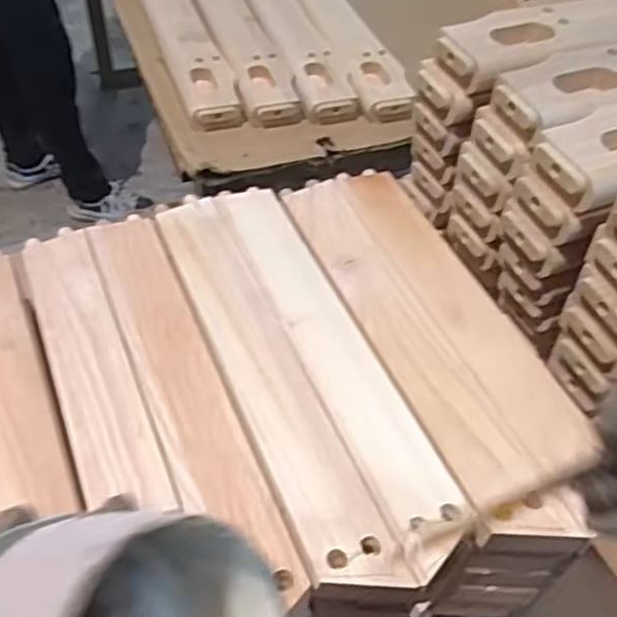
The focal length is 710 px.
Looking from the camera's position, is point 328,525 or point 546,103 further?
point 546,103

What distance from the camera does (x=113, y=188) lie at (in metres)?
1.84

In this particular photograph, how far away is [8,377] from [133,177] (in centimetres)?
160.3

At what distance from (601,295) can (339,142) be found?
1.484ft

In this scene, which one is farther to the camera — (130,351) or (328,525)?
(130,351)

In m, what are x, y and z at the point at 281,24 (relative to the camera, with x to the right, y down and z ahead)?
(-0.037, -0.399, 0.987)

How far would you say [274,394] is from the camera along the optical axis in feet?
1.30

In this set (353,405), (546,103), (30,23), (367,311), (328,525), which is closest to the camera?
(328,525)

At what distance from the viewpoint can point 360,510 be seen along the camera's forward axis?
35.8 cm

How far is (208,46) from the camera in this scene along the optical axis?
0.93 metres

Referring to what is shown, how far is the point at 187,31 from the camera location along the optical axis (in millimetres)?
962

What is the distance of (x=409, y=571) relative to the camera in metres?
0.34

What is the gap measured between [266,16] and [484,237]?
572 mm

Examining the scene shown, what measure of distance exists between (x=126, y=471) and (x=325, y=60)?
0.72m

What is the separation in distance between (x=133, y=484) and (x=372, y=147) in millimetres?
607

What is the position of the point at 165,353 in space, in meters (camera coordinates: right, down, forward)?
(-0.083, 0.026, 0.412)

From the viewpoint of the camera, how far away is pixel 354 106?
0.89 metres

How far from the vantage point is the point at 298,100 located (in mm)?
871

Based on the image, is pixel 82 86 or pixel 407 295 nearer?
pixel 407 295

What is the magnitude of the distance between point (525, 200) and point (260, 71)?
503mm

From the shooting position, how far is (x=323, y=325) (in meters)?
0.43

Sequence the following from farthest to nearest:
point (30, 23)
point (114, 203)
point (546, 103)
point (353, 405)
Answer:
point (114, 203) > point (30, 23) > point (546, 103) > point (353, 405)

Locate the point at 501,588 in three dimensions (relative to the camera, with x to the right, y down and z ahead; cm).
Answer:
(11.2, 16.3, 41.7)
